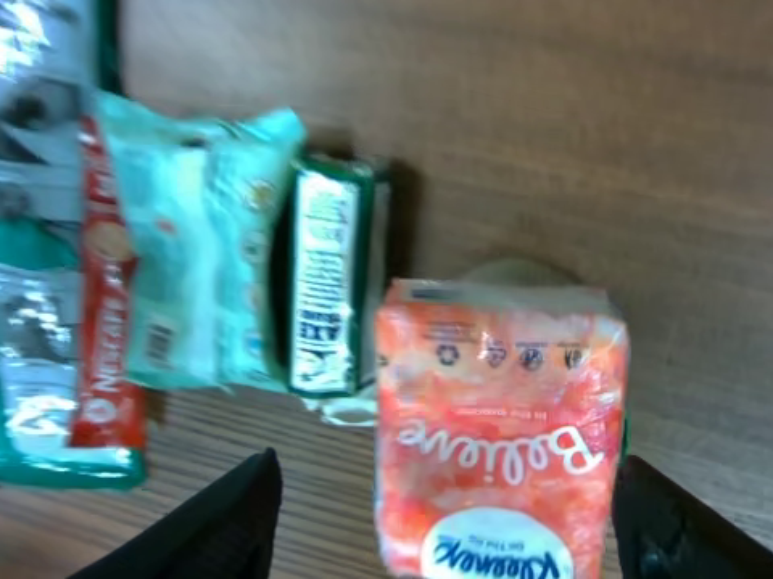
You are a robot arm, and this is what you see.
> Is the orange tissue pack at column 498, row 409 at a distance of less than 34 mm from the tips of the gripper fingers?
Yep.
